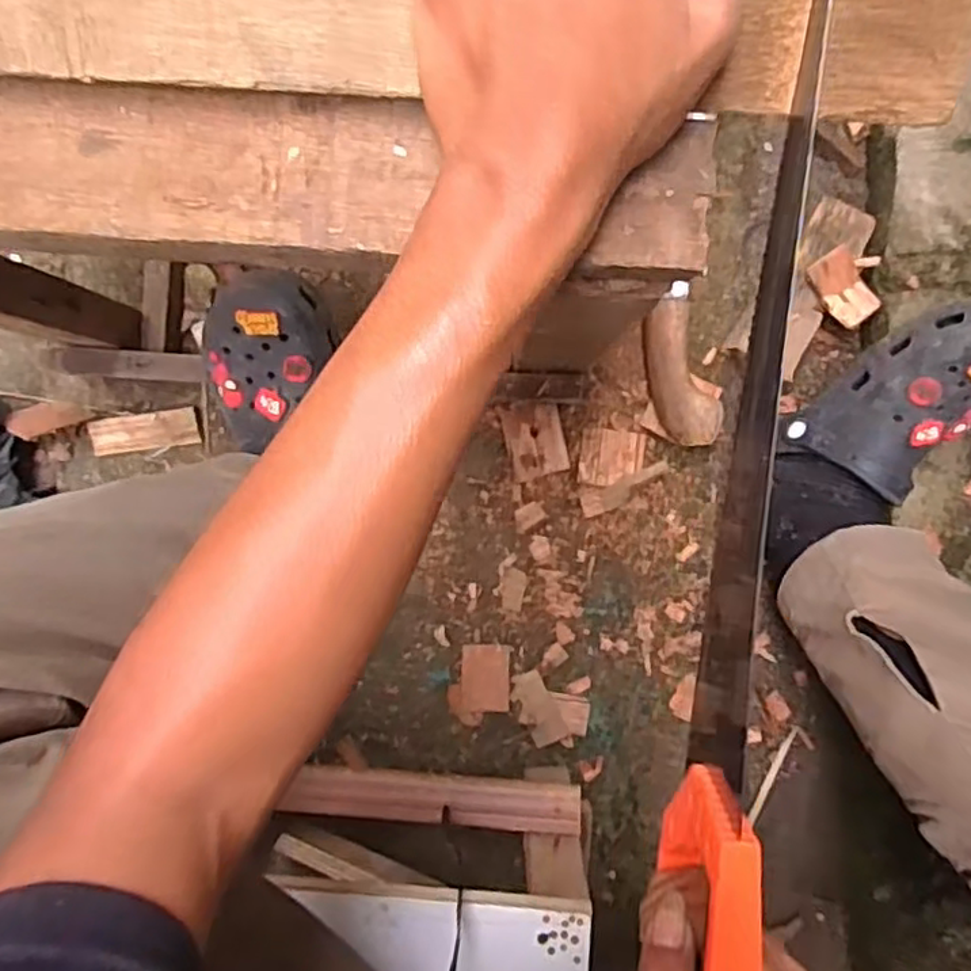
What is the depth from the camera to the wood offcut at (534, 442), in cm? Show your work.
Edge pixels: (521, 401), (538, 479)
Real span across the line of sight ≈ 7.3 cm
Span in the image = √((538 − 521)² + (479 − 401)²) = 80 px
Focal length ≈ 800 px
Distance = focal length × real span / span in the image = 800 × 7.3 / 80 = 73.0 cm
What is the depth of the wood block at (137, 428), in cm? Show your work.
Edge pixels: (89, 439), (199, 425)
Real span across the line of sight ≈ 10.2 cm
Span in the image = √((199 − 89)² + (439 − 425)²) = 111 px
Distance = focal length × real span / span in the image = 800 × 10.2 / 111 = 73.5 cm
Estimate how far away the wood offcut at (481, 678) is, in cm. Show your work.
Edge pixels: (484, 644), (484, 713)
Real span across the line of sight ≈ 6.3 cm
Span in the image = 713 − 644 = 69 px
Distance = focal length × real span / span in the image = 800 × 6.3 / 69 = 73.0 cm
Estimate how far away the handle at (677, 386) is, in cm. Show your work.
Edge pixels: (661, 299), (709, 446)
Real span across the line of sight ≈ 13.8 cm
Span in the image = √((709 − 661)² + (446 − 299)²) = 155 px
Distance = focal length × real span / span in the image = 800 × 13.8 / 155 = 71.2 cm
